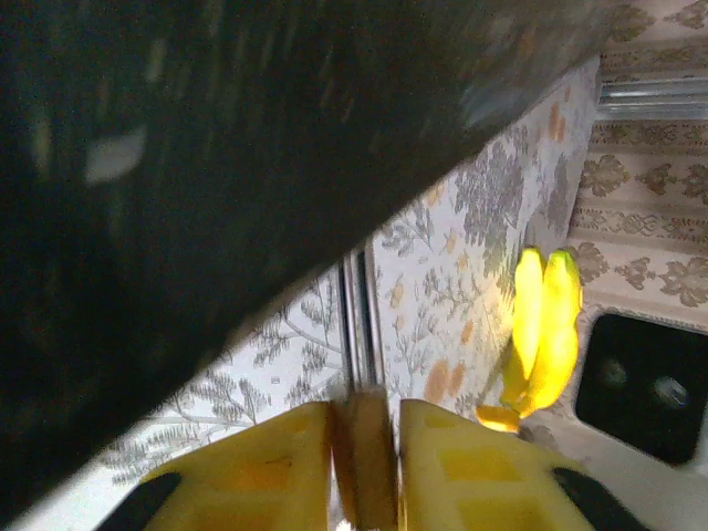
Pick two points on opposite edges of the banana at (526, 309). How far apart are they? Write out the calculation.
Actual size ≈ 15.0 cm
Edge pixels: (516, 401), (534, 247)
Size in the image = √((534 − 516)² + (401 − 247)²) = 155 px
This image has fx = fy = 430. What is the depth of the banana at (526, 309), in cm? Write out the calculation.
Distance = focal length × actual size / size in the image = 430 × 15.0 / 155 = 41.6 cm
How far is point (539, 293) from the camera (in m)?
0.407
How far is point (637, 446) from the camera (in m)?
0.137
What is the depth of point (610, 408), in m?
0.146
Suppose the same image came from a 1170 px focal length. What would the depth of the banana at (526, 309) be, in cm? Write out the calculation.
Distance = focal length × actual size / size in the image = 1170 × 15.0 / 155 = 113.2 cm
